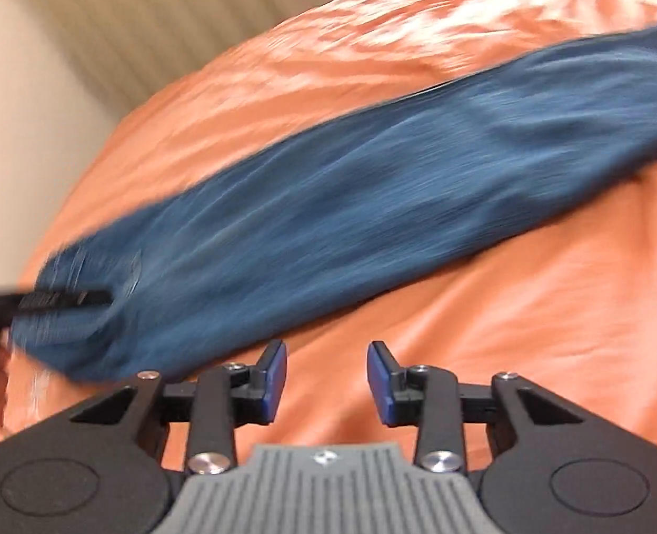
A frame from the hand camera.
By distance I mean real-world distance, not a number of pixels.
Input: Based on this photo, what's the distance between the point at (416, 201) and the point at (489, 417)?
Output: roughly 20.9 cm
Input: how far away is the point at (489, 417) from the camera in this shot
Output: roughly 8.4 cm
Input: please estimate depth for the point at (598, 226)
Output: roughly 18.8 cm
